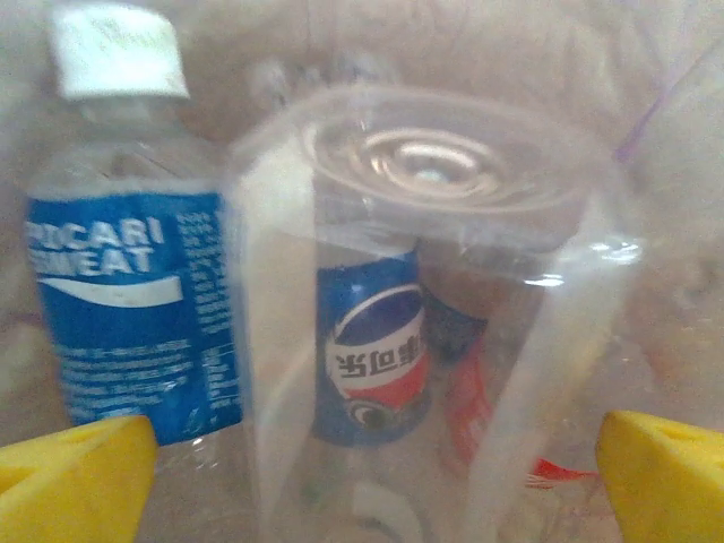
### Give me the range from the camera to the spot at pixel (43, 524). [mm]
Approx. 64 millimeters

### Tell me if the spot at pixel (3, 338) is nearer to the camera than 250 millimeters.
Yes

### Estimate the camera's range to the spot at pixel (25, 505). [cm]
Approx. 6.1 centimeters

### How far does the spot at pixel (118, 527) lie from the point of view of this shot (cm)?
Approx. 8.1 centimeters

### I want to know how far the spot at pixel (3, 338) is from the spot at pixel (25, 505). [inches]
Approx. 5.9 inches

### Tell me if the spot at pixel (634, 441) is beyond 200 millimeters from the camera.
No

